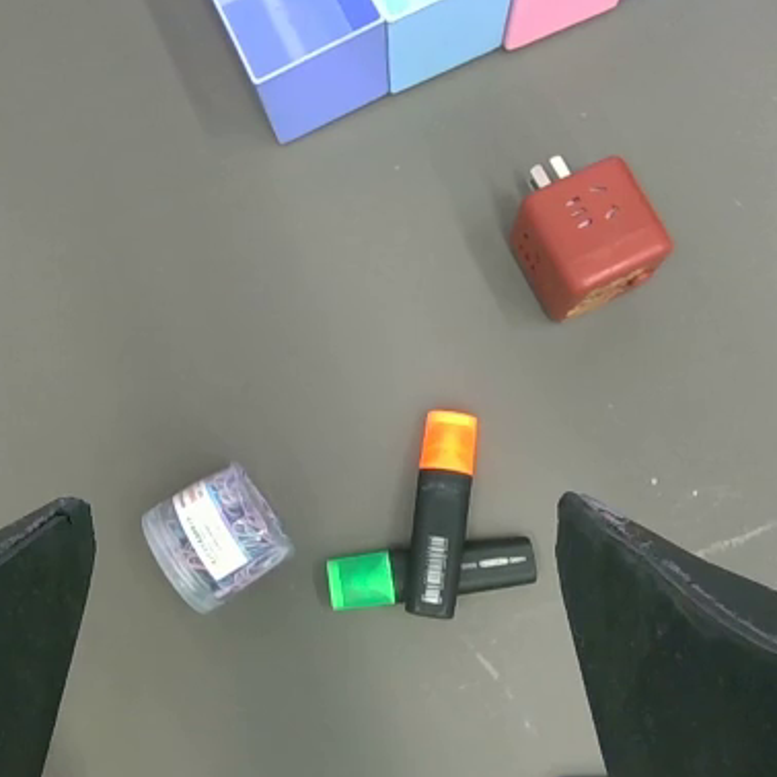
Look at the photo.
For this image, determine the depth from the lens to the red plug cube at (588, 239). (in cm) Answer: 38.5 centimetres
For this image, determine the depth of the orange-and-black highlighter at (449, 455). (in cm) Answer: 41.2 centimetres
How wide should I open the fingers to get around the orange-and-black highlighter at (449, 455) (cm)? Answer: 2.6 centimetres
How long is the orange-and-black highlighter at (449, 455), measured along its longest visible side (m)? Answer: 0.104 metres
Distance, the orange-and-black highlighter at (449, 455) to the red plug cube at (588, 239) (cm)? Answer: 12.6 centimetres
